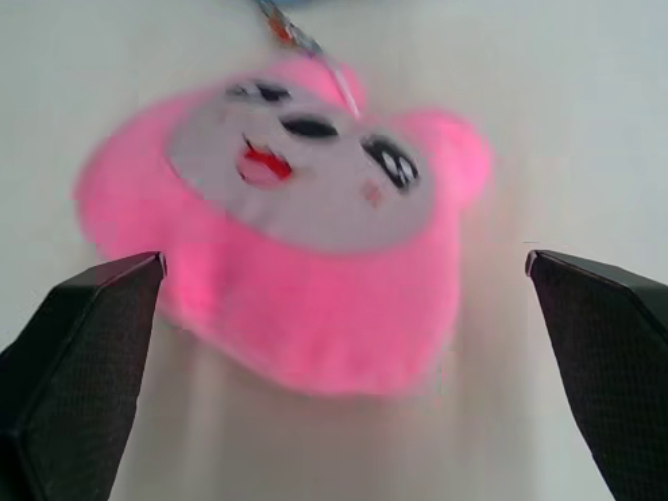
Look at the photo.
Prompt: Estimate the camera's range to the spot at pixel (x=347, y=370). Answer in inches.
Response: 4.5 in from the camera.

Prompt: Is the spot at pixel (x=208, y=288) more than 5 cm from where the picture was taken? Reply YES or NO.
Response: YES

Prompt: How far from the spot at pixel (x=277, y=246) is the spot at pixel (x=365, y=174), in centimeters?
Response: It's about 2.8 cm.

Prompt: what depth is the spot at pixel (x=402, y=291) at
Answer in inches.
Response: I'd say 4.7 in.

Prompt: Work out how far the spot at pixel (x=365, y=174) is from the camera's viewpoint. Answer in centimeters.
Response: About 12.1 cm from the camera.

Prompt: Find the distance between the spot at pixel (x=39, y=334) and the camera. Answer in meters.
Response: The depth is 0.065 m.

